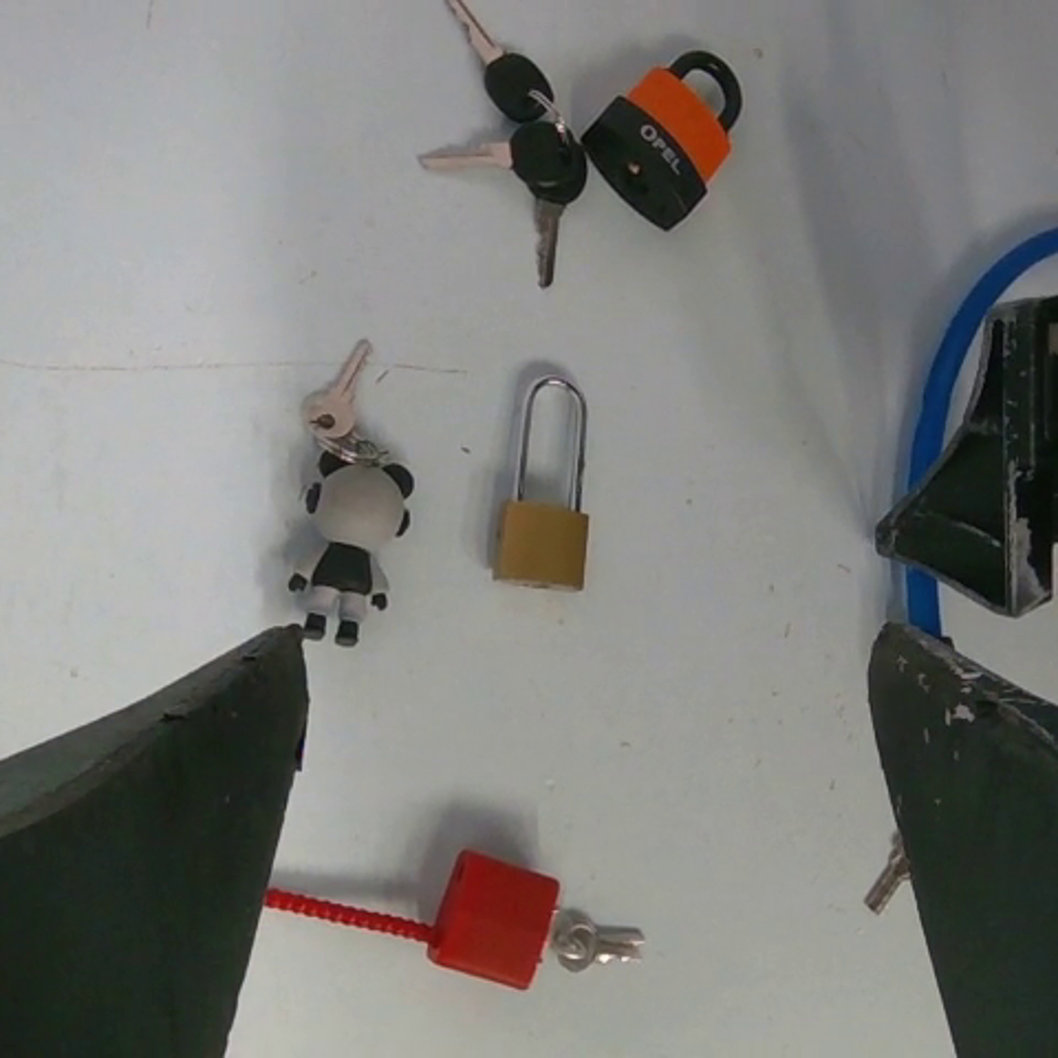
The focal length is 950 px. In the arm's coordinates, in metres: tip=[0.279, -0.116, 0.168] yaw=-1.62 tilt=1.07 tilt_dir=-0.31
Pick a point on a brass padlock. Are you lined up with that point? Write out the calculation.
Brass padlock: at (541, 527)
Going straight down, the gripper lands at: (372, 659)
Error right in the picture ≈ 0.051 m
Error up in the picture ≈ 0.042 m
Picture right, in the arm's axes = (cos(yaw), sin(yaw)) = (cos(-1.62), sin(-1.62)) = (-0.049, -0.999)
Picture up, in the arm's axes = (-sin(yaw), cos(yaw)) = (0.999, -0.049)
Move = error right × picture right + error up × picture up = 0.051 × (-0.049, -0.999) + 0.042 × (0.999, -0.049) = (0.039, -0.053) m
New position = tip + move = (0.279, -0.116) + (0.039, -0.053) = (0.318, -0.169) m
Length of the move = √(0.039² + (-0.053)²) = 0.066 m
Lined up (within 0.02 m)? 0.066 ≥ 0.02, so no
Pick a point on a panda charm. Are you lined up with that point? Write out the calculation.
Panda charm: at (360, 490)
Going straight down, the gripper lands at: (372, 659)
Error right in the picture ≈ -0.008 m
Error up in the picture ≈ 0.050 m
Picture right, in the arm's axes = (cos(yaw), sin(yaw)) = (cos(-1.62), sin(-1.62)) = (-0.049, -0.999)
Picture up, in the arm's axes = (-sin(yaw), cos(yaw)) = (0.999, -0.049)
Move = error right × picture right + error up × picture up = -0.008 × (-0.049, -0.999) + 0.050 × (0.999, -0.049) = (0.050, 0.006) m
New position = tip + move = (0.279, -0.116) + (0.050, 0.006) = (0.329, -0.110) m
Length of the move = √(0.050² + 0.006²) = 0.050 m
Lined up (within 0.02 m)? 0.050 ≥ 0.02, so no
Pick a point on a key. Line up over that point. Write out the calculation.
Key: at (516, 78)
Going straight down, the gripper lands at: (372, 659)
Error right in the picture ≈ 0.042 m
Error up in the picture ≈ 0.198 m
Picture right, in the arm's axes = (cos(yaw), sin(yaw)) = (cos(-1.62), sin(-1.62)) = (-0.049, -0.999)
Picture up, in the arm's axes = (-sin(yaw), cos(yaw)) = (0.999, -0.049)
Move = error right × picture right + error up × picture up = 0.042 × (-0.049, -0.999) + 0.198 × (0.999, -0.049) = (0.196, -0.052) m
New position = tip + move = (0.279, -0.116) + (0.196, -0.052) = (0.475, -0.168) m
Length of the move = √(0.196² + (-0.052)²) = 0.203 m
Lined up before moving (within 0.02 m)? 0.203 ≥ 0.02, so no
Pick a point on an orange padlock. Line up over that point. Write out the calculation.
Orange padlock: at (657, 144)
Going straight down, the gripper lands at: (372, 659)
Error right in the picture ≈ 0.088 m
Error up in the picture ≈ 0.176 m
Picture right, in the arm's axes = (cos(yaw), sin(yaw)) = (cos(-1.62), sin(-1.62)) = (-0.049, -0.999)
Picture up, in the arm's axes = (-sin(yaw), cos(yaw)) = (0.999, -0.049)
Move = error right × picture right + error up × picture up = 0.088 × (-0.049, -0.999) + 0.176 × (0.999, -0.049) = (0.172, -0.097) m
New position = tip + move = (0.279, -0.116) + (0.172, -0.097) = (0.451, -0.213) m
Length of the move = √(0.172² + (-0.097)²) = 0.197 m
Lined up before moving (within 0.02 m)? 0.197 ≥ 0.02, so no
